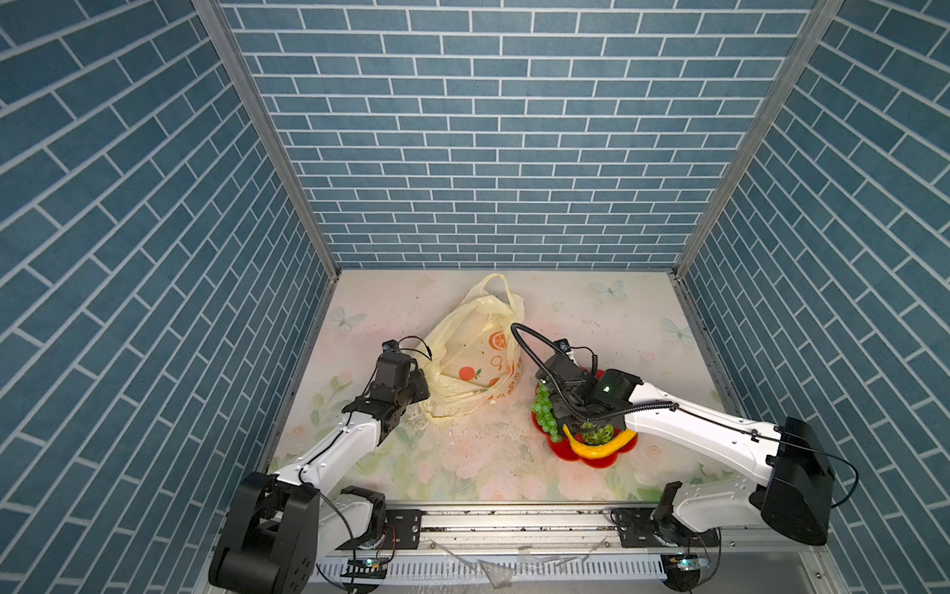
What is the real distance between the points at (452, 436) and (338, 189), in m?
0.744
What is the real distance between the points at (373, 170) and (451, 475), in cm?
80.1
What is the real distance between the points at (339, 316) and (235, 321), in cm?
33.9
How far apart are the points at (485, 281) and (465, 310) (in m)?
0.127
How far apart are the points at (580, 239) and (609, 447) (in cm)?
64.7
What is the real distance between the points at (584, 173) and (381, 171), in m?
0.554
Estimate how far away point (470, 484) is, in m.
0.812
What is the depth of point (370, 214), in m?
1.099
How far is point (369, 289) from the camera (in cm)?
119.3
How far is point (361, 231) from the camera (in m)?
1.151
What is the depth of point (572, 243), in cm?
119.1
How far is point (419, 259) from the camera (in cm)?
124.9
